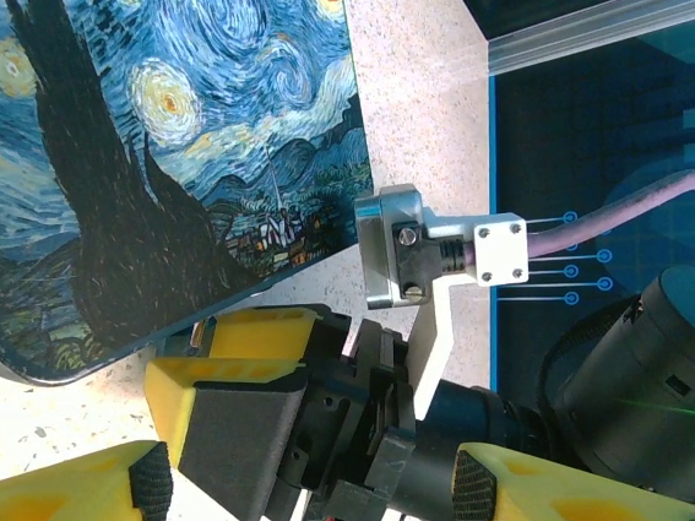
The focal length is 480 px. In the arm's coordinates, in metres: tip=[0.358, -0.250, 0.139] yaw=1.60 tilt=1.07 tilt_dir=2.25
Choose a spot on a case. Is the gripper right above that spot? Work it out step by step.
Case: pixel (131, 156)
Spot straight below the gripper: (12, 405)
Error right in the picture ≈ -0.008 m (measured parallel to the ground, though from here the point appears right of the landing spot)
Error up in the picture ≈ 0.070 m
Picture right, in the arm's axes = (cos(yaw), sin(yaw)) = (cos(1.60), sin(1.60)) = (-0.029, 1.000)
Picture up, in the arm's axes = (-sin(yaw), cos(yaw)) = (-1.000, -0.029)
Move = error right × picture right + error up × picture up = -0.008 × (-0.029, 1.000) + 0.070 × (-1.000, -0.029) = (-0.070, -0.010) m
Goal = tip + move = (0.358, -0.250) + (-0.070, -0.010) = (0.288, -0.260) m
Distance to move = √((-0.070)² + (-0.010)²) = 0.071 m
Lined up (within 0.02 m)? 0.071 ≥ 0.02, so no
